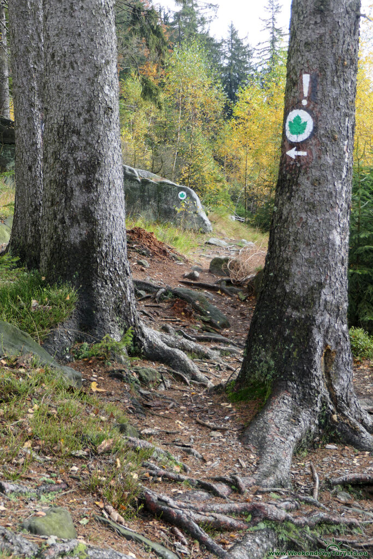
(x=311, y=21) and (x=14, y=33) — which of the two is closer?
(x=311, y=21)

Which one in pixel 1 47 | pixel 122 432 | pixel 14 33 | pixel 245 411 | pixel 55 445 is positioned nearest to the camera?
pixel 55 445

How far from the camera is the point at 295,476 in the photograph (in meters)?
3.22

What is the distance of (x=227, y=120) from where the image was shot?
31609 mm

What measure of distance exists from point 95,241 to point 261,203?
1988 centimetres

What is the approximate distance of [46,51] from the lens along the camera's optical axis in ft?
14.0

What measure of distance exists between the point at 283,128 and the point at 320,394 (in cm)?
234

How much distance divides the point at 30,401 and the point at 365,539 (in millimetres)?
2366

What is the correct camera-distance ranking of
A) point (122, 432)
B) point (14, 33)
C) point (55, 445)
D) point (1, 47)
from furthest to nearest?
point (1, 47) → point (14, 33) → point (122, 432) → point (55, 445)

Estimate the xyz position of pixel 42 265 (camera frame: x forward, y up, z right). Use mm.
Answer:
(4555, 149, -1538)

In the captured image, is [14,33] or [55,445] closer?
[55,445]

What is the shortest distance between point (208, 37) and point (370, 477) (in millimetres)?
43351

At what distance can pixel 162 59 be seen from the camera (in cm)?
984

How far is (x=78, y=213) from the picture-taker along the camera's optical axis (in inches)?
169

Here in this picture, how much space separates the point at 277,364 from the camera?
374cm

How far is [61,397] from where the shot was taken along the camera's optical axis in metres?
3.14

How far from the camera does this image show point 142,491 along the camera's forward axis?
8.35 ft

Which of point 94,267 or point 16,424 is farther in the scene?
point 94,267

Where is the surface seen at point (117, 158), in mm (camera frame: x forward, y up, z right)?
(4477, 1268, -727)

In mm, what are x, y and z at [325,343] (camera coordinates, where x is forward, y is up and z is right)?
(3650, -544, 1186)

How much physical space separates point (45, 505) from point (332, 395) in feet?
8.22

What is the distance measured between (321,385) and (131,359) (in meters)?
1.92

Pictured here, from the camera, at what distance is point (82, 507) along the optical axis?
224 cm
